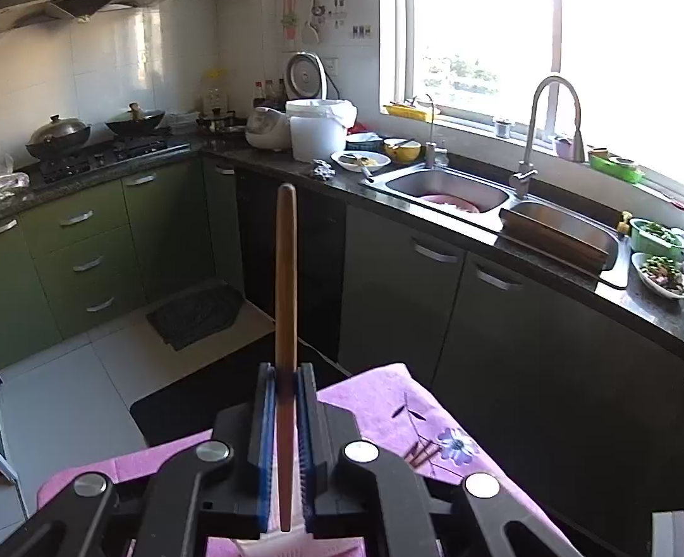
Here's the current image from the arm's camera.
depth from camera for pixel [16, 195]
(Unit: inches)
roughly 44.9in

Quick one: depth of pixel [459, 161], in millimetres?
roughly 1406mm

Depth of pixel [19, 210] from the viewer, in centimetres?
roughly 110.8cm

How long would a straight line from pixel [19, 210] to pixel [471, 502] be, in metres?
roughly 1.666m

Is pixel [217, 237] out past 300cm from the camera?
no

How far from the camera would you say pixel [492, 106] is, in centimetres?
roughly 136.3cm

